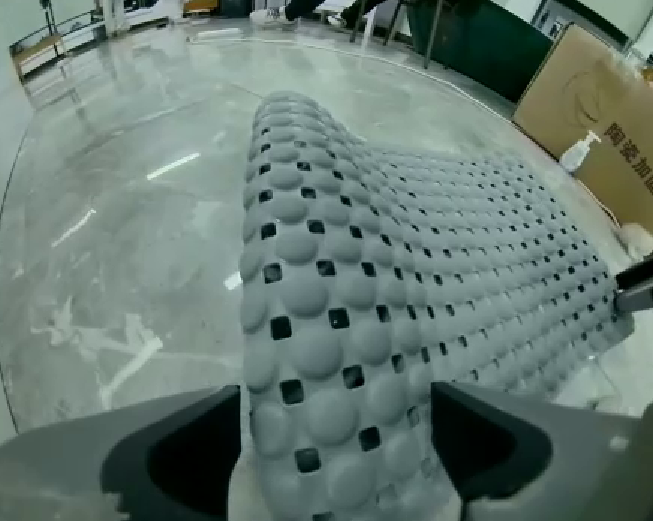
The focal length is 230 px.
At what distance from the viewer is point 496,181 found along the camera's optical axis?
0.944 ft

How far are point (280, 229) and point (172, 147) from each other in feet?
0.800

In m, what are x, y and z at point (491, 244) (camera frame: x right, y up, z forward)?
(0.157, 0.016, 0.185)

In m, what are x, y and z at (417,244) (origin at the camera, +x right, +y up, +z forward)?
(0.067, 0.012, 0.159)

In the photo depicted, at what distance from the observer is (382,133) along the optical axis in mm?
318

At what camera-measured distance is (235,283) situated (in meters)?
0.157

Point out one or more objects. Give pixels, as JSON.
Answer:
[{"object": "brown cardboard box", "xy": [628, 147]}]

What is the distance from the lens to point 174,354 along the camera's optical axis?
0.124 metres

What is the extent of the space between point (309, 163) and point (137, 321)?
0.529 ft

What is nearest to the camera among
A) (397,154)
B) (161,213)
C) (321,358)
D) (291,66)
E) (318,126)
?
(321,358)

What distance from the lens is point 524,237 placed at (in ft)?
0.656

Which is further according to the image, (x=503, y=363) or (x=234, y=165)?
(x=234, y=165)

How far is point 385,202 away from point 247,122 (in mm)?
254

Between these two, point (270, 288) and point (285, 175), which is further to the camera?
point (285, 175)

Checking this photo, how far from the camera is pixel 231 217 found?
0.189 m

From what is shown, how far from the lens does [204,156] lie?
0.761 feet

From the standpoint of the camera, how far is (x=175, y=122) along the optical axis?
0.274 m

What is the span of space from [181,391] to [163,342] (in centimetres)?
3.5
